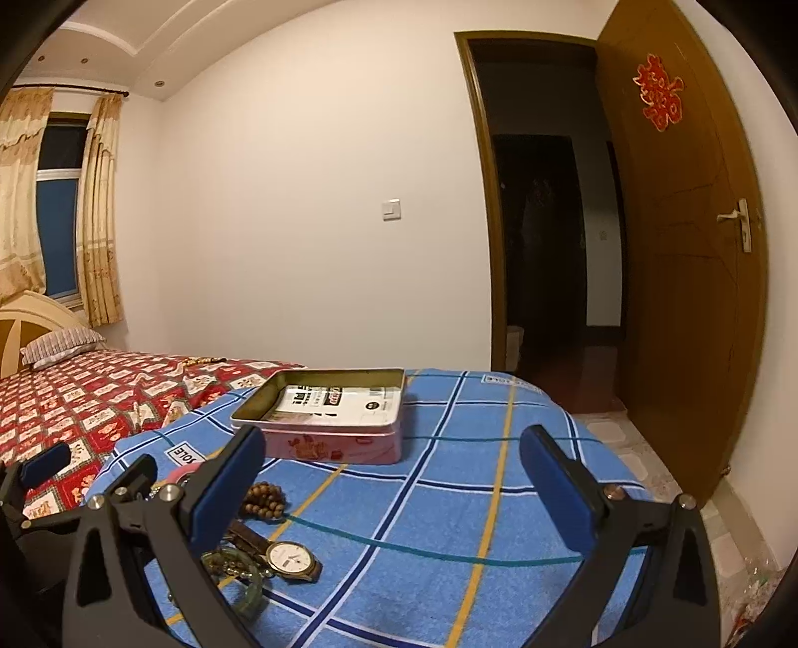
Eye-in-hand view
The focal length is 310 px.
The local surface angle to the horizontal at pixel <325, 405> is 11 degrees.
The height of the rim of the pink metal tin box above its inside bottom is 4 cm.
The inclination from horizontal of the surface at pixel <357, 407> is 7 degrees.
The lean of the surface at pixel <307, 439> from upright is 2 degrees.
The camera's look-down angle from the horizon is 12 degrees.
